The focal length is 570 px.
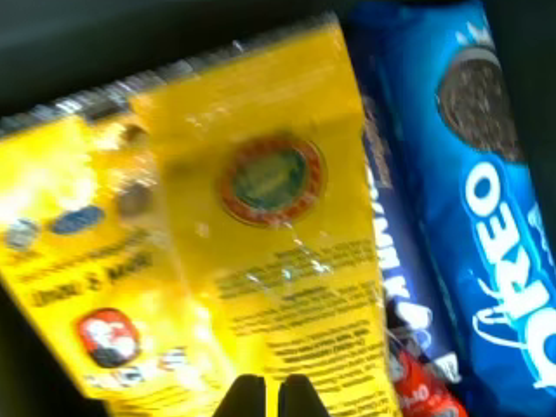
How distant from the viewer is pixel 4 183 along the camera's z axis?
5.63 inches

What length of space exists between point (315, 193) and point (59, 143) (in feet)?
0.22

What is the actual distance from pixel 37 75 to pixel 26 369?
88mm

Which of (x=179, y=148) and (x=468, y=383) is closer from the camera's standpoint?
(x=179, y=148)

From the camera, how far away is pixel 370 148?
7.93 inches

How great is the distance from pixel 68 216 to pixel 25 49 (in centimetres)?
4.7

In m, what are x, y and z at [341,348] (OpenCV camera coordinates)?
(0.016, 0.035, 0.140)

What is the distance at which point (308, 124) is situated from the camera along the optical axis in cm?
14.9

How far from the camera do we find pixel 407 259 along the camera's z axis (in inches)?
8.06

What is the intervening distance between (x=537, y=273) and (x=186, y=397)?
0.429ft

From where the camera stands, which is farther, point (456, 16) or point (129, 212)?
point (456, 16)

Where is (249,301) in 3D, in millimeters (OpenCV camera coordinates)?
(-7, 23, 142)

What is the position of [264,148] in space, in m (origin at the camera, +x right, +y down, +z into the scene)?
(-0.003, -0.016, 0.147)

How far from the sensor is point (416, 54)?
195 millimetres

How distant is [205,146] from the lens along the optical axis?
14.8 cm

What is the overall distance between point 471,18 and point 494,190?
0.196 ft

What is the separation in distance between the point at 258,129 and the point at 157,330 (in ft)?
0.19

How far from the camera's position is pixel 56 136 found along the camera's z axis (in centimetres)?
14.2

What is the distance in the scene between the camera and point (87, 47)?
0.16m

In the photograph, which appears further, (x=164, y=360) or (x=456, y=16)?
(x=456, y=16)

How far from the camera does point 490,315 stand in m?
0.20
